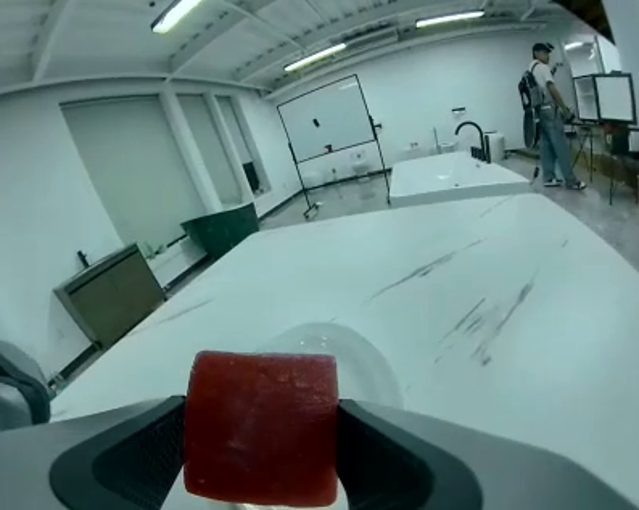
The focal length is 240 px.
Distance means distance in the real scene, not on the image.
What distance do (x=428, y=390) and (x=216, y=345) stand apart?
0.760 ft

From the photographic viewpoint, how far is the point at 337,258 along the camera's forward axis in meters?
0.407

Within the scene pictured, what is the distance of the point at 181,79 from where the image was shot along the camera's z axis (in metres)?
3.080

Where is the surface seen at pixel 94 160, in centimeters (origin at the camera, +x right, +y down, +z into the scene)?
(-249.8, -120.4, 199.5)

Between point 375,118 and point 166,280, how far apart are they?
4960 mm

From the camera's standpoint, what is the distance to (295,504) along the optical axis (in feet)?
0.205

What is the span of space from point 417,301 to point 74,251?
9.217 feet

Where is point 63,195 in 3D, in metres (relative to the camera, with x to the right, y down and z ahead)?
(-2.423, -0.685, 1.557)

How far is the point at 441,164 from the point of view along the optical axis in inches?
95.25

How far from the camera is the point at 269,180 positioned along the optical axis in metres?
4.943

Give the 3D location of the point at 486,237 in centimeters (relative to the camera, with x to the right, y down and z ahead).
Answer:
(25.1, -3.1, 34.4)

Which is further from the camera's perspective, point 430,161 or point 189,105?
point 189,105

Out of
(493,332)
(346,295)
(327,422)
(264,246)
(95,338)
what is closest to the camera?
(327,422)

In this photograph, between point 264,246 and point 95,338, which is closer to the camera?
point 264,246

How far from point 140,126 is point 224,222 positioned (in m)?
1.859

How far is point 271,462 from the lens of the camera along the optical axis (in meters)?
0.066

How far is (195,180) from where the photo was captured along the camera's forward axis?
11.338 ft

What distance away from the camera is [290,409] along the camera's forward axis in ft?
0.240

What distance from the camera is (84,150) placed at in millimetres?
1878

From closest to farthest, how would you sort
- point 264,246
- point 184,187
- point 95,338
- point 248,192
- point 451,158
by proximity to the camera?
point 264,246, point 95,338, point 451,158, point 184,187, point 248,192

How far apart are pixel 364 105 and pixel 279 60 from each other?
205.6 cm

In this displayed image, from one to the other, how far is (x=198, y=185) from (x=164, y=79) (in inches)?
69.03

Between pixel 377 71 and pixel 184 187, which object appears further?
pixel 377 71
